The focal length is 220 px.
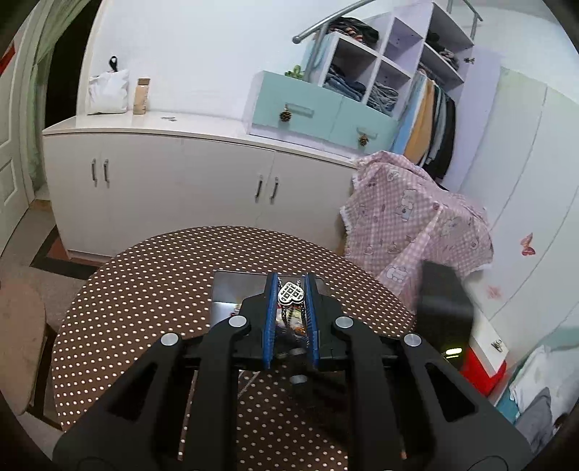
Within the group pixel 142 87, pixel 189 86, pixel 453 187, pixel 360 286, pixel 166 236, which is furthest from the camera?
pixel 453 187

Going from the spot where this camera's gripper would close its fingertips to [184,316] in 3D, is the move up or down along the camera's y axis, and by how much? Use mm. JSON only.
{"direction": "down", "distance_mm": 82}

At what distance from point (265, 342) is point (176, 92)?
1284 millimetres

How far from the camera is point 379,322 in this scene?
32.1 centimetres

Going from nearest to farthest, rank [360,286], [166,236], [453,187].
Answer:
[166,236]
[360,286]
[453,187]

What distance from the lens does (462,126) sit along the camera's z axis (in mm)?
980

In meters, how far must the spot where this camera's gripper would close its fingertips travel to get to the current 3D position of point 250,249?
0.268

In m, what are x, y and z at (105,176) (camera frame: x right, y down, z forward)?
(-0.766, -0.195, 0.677)

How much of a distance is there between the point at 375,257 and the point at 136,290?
86.4cm

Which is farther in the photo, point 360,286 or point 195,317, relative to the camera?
point 360,286

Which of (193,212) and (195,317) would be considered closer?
(195,317)

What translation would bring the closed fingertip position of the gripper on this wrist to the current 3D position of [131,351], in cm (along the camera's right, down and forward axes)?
(-17.9, 10.9, 4.3)

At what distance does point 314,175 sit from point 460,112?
1075mm

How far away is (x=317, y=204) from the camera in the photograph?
1.044m

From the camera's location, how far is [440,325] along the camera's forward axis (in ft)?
0.216

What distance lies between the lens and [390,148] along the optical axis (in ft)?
3.478

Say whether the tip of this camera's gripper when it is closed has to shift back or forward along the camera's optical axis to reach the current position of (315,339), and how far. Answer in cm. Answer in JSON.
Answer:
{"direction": "back", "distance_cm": 6.0}

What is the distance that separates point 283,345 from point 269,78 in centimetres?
89.7

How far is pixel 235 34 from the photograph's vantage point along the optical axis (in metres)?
0.831

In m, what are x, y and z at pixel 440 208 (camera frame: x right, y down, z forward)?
(0.514, -0.054, 0.648)

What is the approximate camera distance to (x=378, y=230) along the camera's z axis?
911 millimetres

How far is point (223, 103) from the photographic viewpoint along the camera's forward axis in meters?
1.054

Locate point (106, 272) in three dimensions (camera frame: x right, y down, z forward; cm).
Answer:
(-26.7, 7.0, 23.9)

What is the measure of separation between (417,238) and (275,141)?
2.197ft

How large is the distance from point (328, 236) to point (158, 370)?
1.155 meters

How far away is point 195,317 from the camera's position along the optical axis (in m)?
0.247
